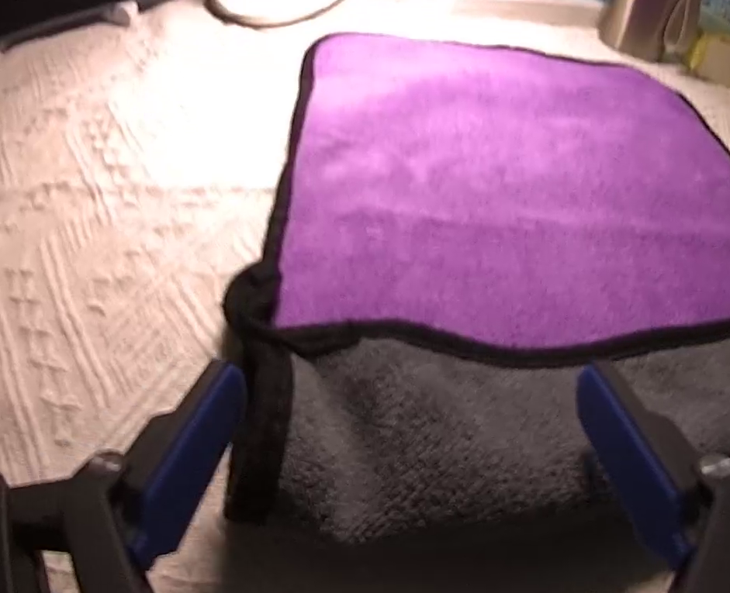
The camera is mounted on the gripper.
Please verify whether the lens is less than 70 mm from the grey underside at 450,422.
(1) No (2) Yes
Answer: 1
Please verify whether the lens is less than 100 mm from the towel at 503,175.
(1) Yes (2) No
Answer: 2
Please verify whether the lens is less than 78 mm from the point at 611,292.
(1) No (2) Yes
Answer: 1
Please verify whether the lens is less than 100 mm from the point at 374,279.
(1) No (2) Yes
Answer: 1
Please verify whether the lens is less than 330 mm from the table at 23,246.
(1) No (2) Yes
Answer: 2
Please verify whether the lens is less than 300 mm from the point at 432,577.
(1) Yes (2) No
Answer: 1
